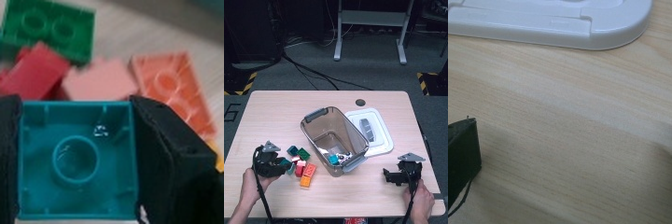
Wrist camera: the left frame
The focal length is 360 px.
Question: Let me know the depth of the teal block located at (74, 160). Use cm. No need to be exact. Write numbers in words.
Answer: eleven centimetres

Question: Let me know the depth of point (198, 146). Use cm. No need to be exact. Write numbers in words.
Answer: eight centimetres

Question: Let me know the depth of point (182, 87). Use cm. No need to be exact. Write numbers in words.
Answer: twenty centimetres

Question: Let me know the depth of point (208, 12). Use cm. No need to be exact. Write numbers in words.
Answer: twenty-one centimetres

Question: Let me know the depth of point (59, 193). Use cm. No need to be exact. Write numbers in words.
Answer: ten centimetres

Question: Let me know the depth of point (175, 216). Use cm. No need to be exact. Write numbers in words.
Answer: eight centimetres

Question: Find the real distance, not the image one, between the teal block located at (74, 160) and point (208, 12). Use cm. No need to be exact. Write numbers in words.
Answer: fourteen centimetres

Question: Where along the depth axis is point (170, 12), counting from the camera? Use cm. No need to be exact. Write numbers in words.
Answer: twenty-one centimetres

